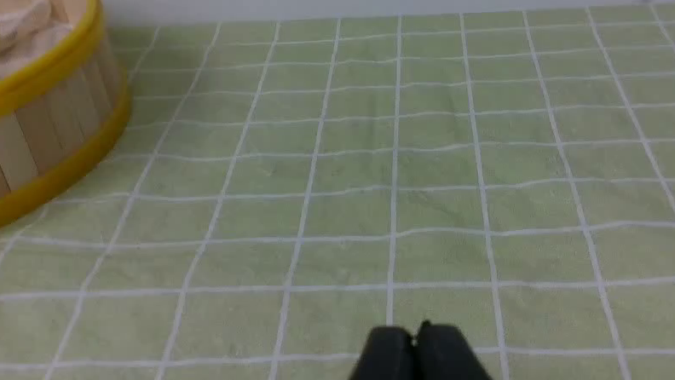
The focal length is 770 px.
**Compute the depth of point (60,157) in camera coordinates.**
I'd say 44.5 cm.

**Is the distance from the camera to point (402,225) greater than the distance to point (94,31)?**
no

**What is the true 3D distance from point (94,31) to point (88,96)?**
About 4.0 cm apart.

**What's the camera's distance to point (239,8)?**
It's about 61.9 cm away.

